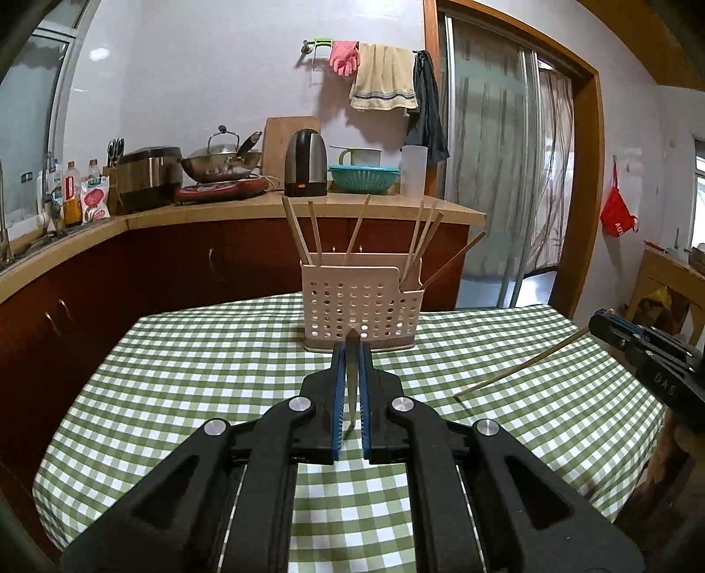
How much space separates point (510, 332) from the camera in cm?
48.7

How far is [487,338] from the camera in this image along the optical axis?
46.5cm

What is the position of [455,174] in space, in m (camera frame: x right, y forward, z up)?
(0.637, 1.490, 0.681)

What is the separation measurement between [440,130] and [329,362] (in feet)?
3.759

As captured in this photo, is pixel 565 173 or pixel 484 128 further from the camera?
pixel 565 173

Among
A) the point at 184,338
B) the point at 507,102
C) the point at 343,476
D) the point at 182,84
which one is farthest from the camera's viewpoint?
the point at 507,102

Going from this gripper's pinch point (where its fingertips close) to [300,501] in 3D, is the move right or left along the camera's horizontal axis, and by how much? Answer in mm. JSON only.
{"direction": "left", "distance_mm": 49}

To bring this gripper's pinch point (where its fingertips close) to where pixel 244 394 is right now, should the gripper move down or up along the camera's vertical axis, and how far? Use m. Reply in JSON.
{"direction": "down", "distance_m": 0.112}

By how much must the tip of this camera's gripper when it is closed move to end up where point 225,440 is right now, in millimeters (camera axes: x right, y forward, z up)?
(-33, -73, -6)

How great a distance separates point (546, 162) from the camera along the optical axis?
149.1cm

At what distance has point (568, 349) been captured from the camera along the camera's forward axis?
41.6 cm

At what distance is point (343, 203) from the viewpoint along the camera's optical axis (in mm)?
697

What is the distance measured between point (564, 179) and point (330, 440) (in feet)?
7.908

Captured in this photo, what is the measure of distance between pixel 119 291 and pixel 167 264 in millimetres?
193

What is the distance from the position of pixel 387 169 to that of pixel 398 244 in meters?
0.350

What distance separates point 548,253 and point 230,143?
232.0 centimetres

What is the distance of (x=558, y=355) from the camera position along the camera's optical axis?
0.400m

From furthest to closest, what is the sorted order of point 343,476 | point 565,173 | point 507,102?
point 565,173, point 507,102, point 343,476

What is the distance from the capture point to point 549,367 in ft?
1.219

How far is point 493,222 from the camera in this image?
1.626m

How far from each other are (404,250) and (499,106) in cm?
145.9

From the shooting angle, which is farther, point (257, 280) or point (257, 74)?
point (257, 74)

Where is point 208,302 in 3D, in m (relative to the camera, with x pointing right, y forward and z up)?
(-0.457, 0.778, -0.056)

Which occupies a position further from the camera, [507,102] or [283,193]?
[507,102]

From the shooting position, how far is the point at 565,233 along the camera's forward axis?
5.654ft

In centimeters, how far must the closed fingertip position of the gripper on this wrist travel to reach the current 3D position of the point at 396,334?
30.8

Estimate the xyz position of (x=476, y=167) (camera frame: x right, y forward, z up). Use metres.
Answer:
(0.791, 1.481, 0.747)
